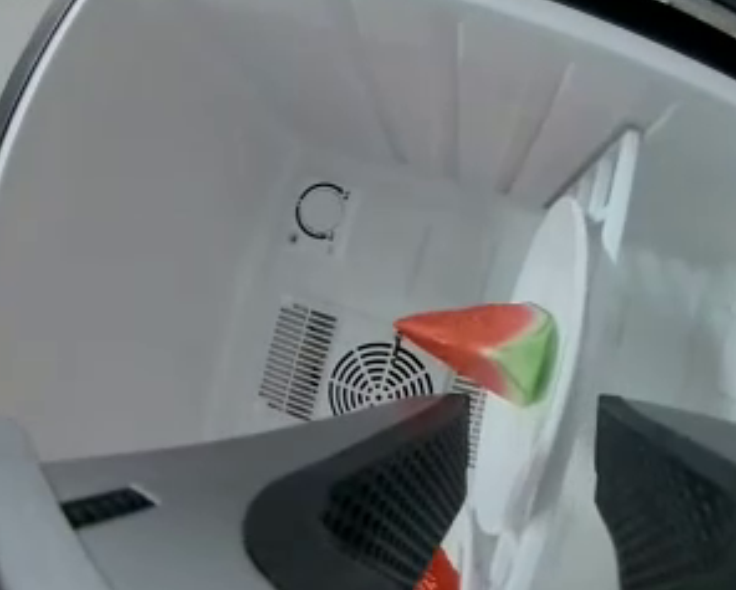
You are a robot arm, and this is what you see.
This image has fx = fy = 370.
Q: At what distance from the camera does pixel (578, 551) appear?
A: 11.0in
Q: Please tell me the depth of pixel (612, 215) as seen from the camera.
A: 4.6in
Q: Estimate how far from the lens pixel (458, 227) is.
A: 11.6in
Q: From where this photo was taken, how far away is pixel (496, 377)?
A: 5.1in
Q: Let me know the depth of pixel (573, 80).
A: 4.1in
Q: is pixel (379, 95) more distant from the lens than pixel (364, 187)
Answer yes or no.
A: no
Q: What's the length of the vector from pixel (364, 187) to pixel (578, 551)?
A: 14.5in
